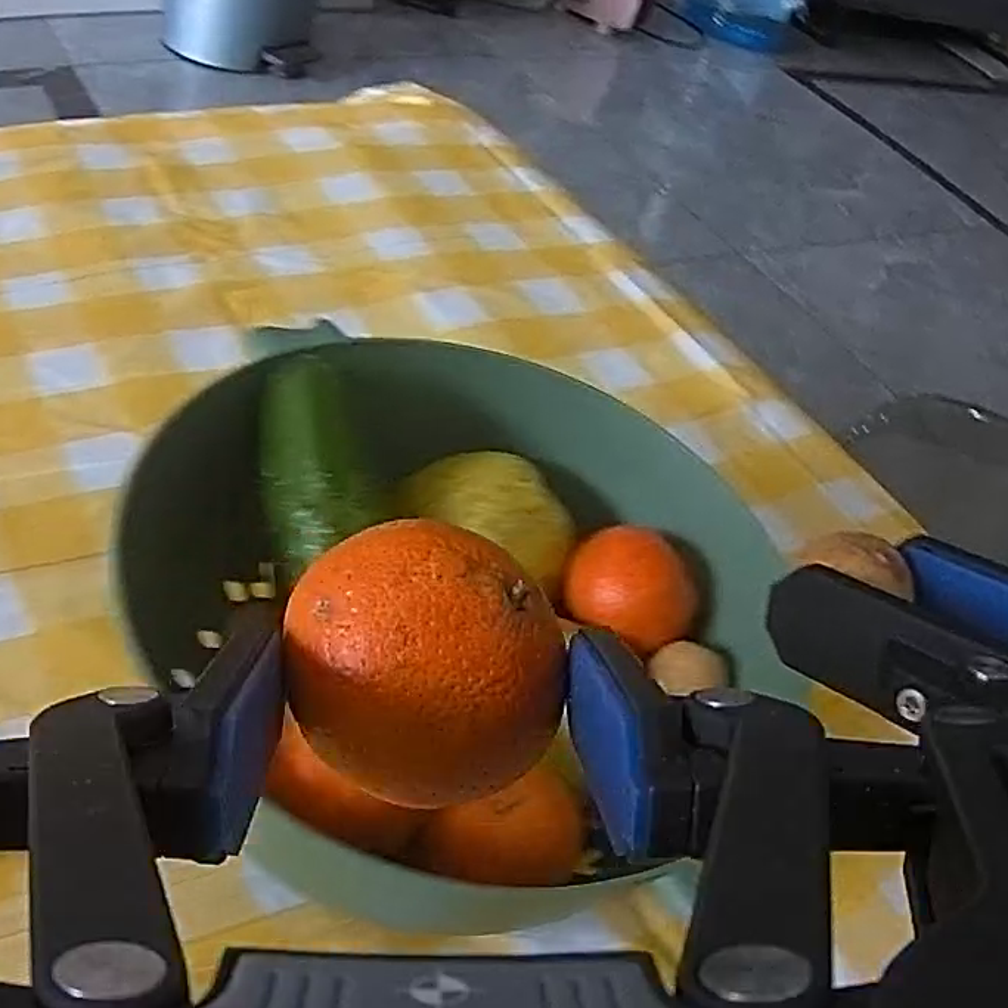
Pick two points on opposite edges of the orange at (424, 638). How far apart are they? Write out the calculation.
Real size ≈ 3.9 cm
Edge pixels: (424, 520), (424, 808)
Size in pixels = 808 − 520 = 288 px
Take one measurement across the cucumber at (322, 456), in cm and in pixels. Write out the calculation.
Real size ≈ 3.2 cm
Edge pixels: (260, 482), (360, 441)
Size in pixels = √((360 − 260)² + (482 − 441)²) = 108 px
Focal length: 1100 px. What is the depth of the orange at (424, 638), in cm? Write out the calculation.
Distance from the camera = focal length × real size ÷ size in pixels = 1100 × 3.9 ÷ 288 = 14.9 cm
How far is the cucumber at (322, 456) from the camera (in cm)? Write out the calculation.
Distance from the camera = focal length × real size ÷ size in pixels = 1100 × 3.2 ÷ 108 = 32.6 cm
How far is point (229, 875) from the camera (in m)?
0.288
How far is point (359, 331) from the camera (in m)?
0.502
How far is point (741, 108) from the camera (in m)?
2.104
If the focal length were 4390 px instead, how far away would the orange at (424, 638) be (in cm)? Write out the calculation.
Distance from the camera = focal length × real size ÷ size in pixels = 4390 × 3.9 ÷ 288 = 59.4 cm
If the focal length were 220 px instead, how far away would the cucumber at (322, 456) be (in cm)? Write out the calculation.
Distance from the camera = focal length × real size ÷ size in pixels = 220 × 3.2 ÷ 108 = 6.5 cm
